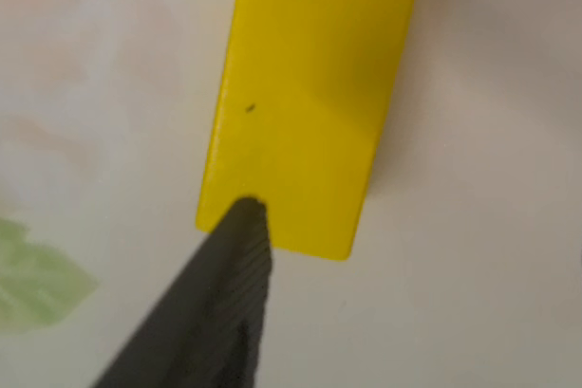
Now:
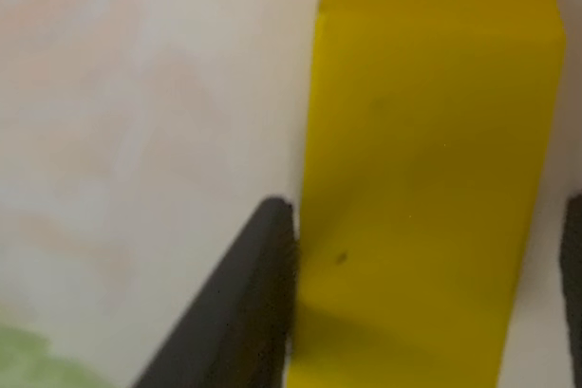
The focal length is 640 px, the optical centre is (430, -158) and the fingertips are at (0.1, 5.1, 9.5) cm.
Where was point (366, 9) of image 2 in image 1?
out of view
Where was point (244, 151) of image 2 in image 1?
[189, 48]
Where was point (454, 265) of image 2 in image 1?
[334, 116]
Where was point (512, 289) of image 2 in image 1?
[378, 137]
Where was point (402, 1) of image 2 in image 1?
out of view
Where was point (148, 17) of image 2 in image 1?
out of view
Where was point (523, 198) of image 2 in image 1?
[391, 67]
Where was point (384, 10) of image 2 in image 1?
out of view
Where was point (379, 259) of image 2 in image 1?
[279, 110]
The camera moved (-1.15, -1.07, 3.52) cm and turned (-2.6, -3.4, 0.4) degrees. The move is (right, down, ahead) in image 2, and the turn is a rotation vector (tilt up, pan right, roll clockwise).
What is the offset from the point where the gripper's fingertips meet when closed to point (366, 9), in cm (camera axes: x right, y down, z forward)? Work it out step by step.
Match in image 1: out of view, so can't triangulate
Depth by eye ≈ 7.7 cm
Right of the camera = (x − centre x) × depth ÷ focal length = (366 − 430) × 7.7 ÷ 640 = -0.8 cm
Down from the camera = (y − centre y) × depth ÷ focal length = (9 − (-158)) × 7.7 ÷ 640 = 2.0 cm
From the fingertips = (right, down, depth) − fingertips = (-0.8, 2.0, 7.7) − (0.1, 5.1, 9.5) = (-0.9, -3.1, -1.8) cm
Would closing now pinch that exact spot? no
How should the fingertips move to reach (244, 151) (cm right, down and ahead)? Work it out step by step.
Match in image 1: (189, 48)
Lens distortion: small
With the camera's turn undone = (189, 48) rotated by (2.6, 3.4, -0.4) degrees = (236, 14)
Shift in y = 14 − 151 = -137 px
Pixels from centre = 14 − (-158) = 172 px
Depth = (focal length × move down − pixels from centre × move ahead) ÷ shift = (640 × (-1.07) − 172 × 3.52) ÷ (-137) = (-684.8 − 605.44) ÷ (-137) = -1290.24 ÷ (-137) = 9.4 cm
Right of the camera ≈ -2.7 cm
Down from the camera ≈ 4.2 cm
From the fingertips = (right, down, depth) − fingertips = (-2.7, 4.2, 9.4) − (0.1, 5.1, 9.5) = (-2.8, -0.9, -0.1) cm
Would closing now pinch that exact spot? maybe
